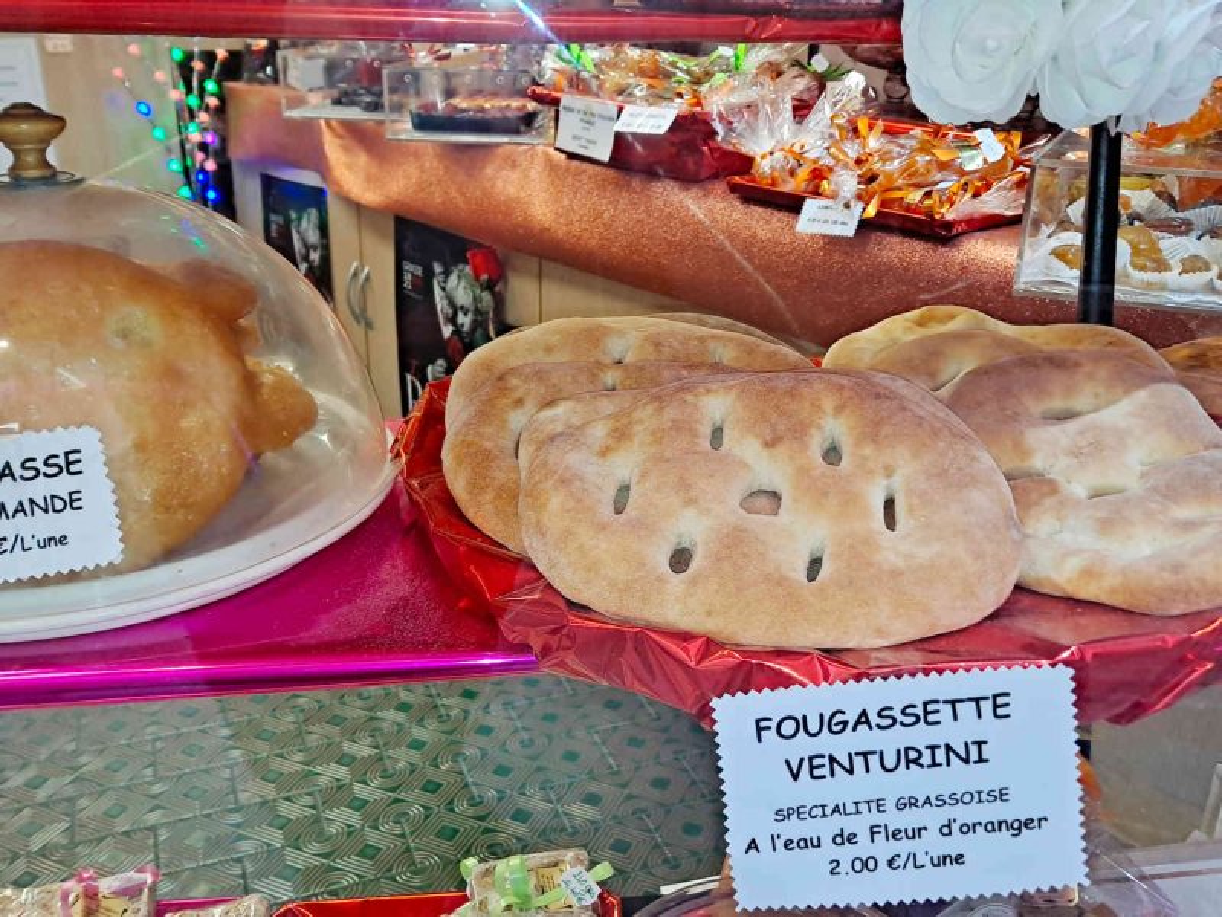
**is the camera less than 40 cm away from the fougassette flatbread at column 776, row 514**
no

**What's the camera's distance to pixel column 697, row 344? No need to be exact.**
84 cm

**What's the z-distance of pixel column 1109, row 697 from the camera? No need to be exact.**
75 cm

**depth from camera for pixel column 752, row 459
No need to be exact.**
76 cm

**Find the distance between pixel column 87, row 578 and the camera. No need to be exact.**
78 cm

